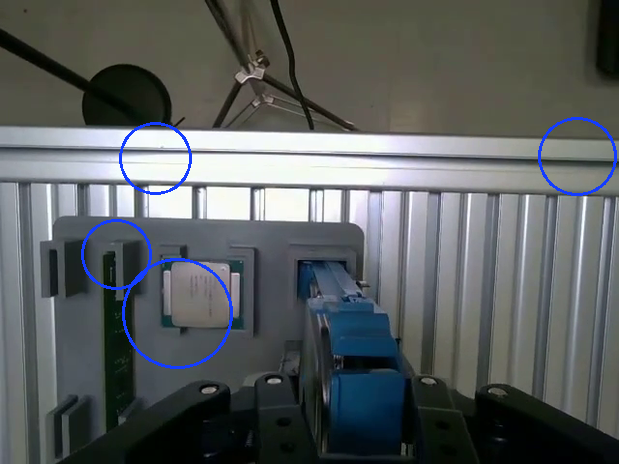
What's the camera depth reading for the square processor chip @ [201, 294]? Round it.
9 inches.
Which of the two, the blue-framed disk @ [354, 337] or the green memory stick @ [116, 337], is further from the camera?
The green memory stick.
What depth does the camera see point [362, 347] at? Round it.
5 inches.
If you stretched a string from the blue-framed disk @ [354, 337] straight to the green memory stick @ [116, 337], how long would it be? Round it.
7 inches.
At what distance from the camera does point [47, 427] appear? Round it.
9 inches.
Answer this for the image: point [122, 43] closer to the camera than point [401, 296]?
Nope.
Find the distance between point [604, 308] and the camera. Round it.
10 inches.
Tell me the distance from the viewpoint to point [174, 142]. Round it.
10 inches.
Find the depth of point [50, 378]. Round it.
10 inches.
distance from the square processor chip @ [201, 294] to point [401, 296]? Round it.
5 inches.
